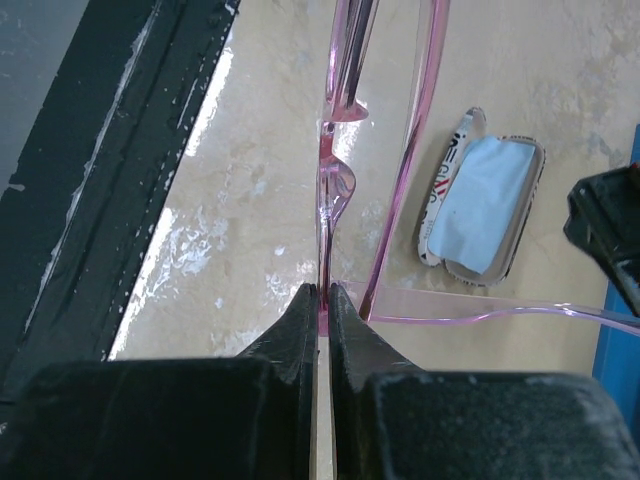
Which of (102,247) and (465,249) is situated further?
(465,249)

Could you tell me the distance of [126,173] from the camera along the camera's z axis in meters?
0.33

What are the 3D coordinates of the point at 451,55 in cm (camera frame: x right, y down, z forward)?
(13.2, -20.4, 41.7)

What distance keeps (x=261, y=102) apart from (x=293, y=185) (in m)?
0.08

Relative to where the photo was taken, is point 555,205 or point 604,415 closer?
point 604,415

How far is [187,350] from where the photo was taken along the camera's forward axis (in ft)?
1.11

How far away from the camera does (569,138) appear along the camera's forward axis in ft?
1.48

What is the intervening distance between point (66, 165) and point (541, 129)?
18.69 inches

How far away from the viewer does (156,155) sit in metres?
0.34

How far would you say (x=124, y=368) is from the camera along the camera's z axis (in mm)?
34

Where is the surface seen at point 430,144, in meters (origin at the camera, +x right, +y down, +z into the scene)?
(0.106, -0.105, 0.406)

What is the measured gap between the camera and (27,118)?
30.9 centimetres

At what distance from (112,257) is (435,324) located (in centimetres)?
30.4

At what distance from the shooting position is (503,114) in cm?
42.9

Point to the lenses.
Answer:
[345, 90]

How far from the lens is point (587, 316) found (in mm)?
438

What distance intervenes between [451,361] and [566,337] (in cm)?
14.6

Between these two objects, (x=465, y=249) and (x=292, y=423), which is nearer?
(x=292, y=423)
